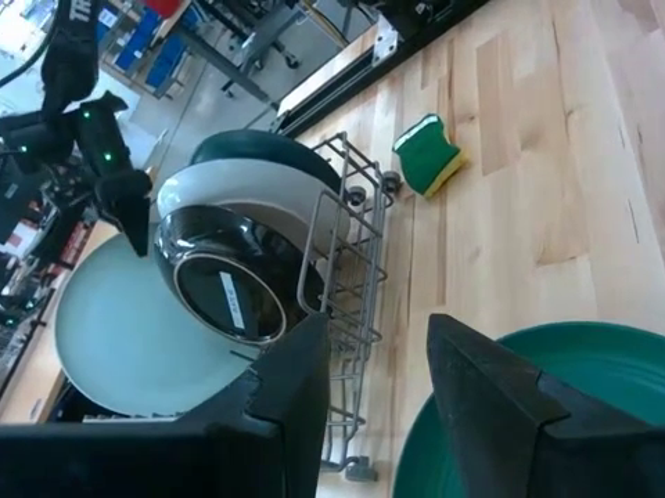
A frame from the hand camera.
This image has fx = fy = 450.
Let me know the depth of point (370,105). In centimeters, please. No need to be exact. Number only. 71
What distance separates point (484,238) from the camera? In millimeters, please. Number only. 428
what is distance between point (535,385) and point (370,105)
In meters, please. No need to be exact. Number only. 0.69
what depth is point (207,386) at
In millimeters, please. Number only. 537
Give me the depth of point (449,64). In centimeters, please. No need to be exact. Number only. 60
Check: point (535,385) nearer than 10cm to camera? yes
